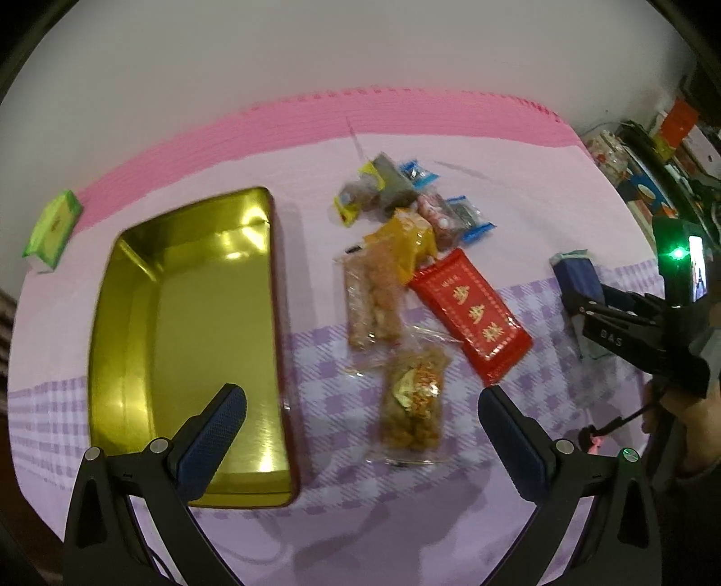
The point at (x=488, y=156) is more remote from the camera than the small wrapped sweets @ (x=405, y=199) by 7.7 cm.
The distance between the lens and the gold tin @ (x=180, y=316) is 20.9 cm.
The depth at the red packet @ (x=471, y=318) is 20.2 cm.
Between the point at (x=421, y=112) and the point at (x=260, y=206), the one more in the foreground is the point at (x=260, y=206).
Along the camera's viewing axis, the point at (x=565, y=360) is 19.9 cm out.
Looking at the point at (x=242, y=137) and the point at (x=434, y=357), the one further back is the point at (x=242, y=137).
Relative to the camera, the point at (x=339, y=99) sits at a depth of 35.5 cm.
The 3D distance between the point at (x=242, y=137) and the gold tin @ (x=180, y=316) comes to 27.1 cm.
